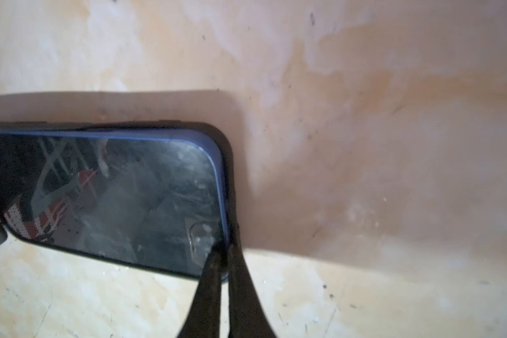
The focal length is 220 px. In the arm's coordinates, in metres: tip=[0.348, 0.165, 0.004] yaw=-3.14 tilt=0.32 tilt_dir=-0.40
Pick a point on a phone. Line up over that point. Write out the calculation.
Phone: at (117, 193)
Where the gripper would land: (226, 253)
Gap right in the picture ≈ -0.047 m
Gap up in the picture ≈ 0.027 m
Picture right, in the arm's axes = (cos(yaw), sin(yaw)) = (cos(-3.14), sin(-3.14)) = (-1.000, -0.002)
Picture up, in the arm's axes = (-sin(yaw), cos(yaw)) = (0.002, -1.000)
Move = gap right × picture right + gap up × picture up = -0.047 × (-1.000, -0.002) + 0.027 × (0.002, -1.000) = (0.047, -0.027) m
Goal = tip + move = (0.348, 0.165) + (0.047, -0.027) = (0.395, 0.138) m
Distance to move = √(0.047² + (-0.027)²) = 0.054 m
Lined up to begin with (within 0.02 m)? 0.054 ≥ 0.02, so no
